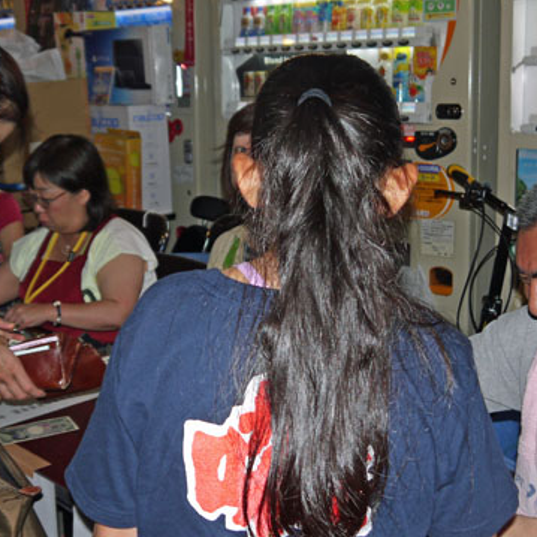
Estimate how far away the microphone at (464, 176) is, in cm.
420.1
